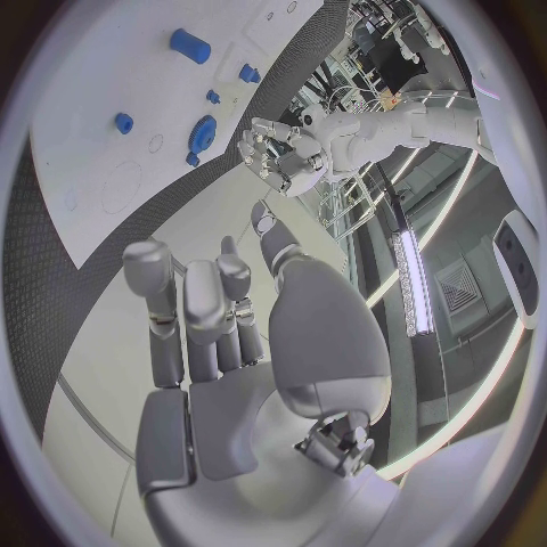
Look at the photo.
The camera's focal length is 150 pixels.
Give the depth of pixel <197, 160> relative to the camera. [m]
0.251
Tell me how far into the scene pixel <374, 267> sits, measured from the camera. [m]
2.000
What's the distance to pixel <173, 154> from the camera position? [m]
0.200
Quick check: how far is pixel <173, 154> from pixel <197, 160>? [m]
0.057
So how far is pixel <158, 210> from pixel <320, 230>? [m]
1.156
Report the depth value at pixel <320, 230>. [m]
1.200
Which one is farther, camera-wise: pixel <158, 210> or pixel <313, 225>?
pixel <313, 225>
the depth at pixel <368, 244>? [m]
2.221
